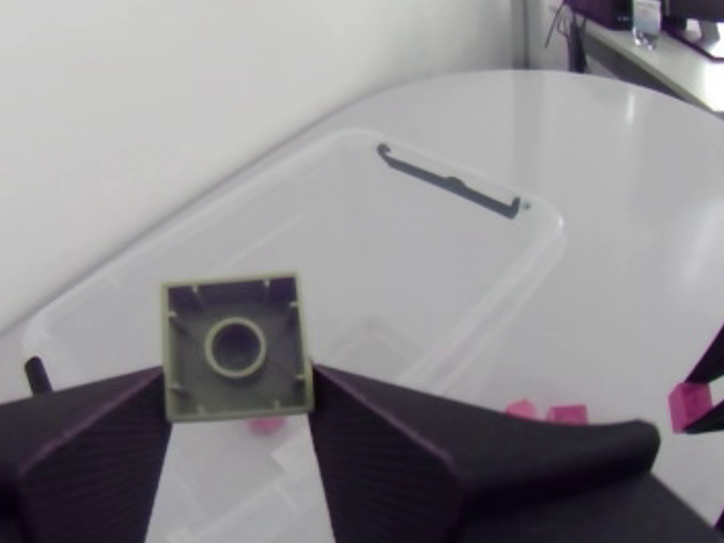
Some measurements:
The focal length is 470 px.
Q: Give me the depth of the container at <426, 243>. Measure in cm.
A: 36.5
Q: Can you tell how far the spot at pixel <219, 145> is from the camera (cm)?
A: 63.5
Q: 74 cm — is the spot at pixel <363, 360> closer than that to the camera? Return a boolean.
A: True
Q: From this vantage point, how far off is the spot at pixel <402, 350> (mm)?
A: 411
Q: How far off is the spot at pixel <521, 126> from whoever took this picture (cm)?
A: 68.6
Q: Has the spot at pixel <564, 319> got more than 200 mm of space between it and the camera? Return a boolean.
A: True
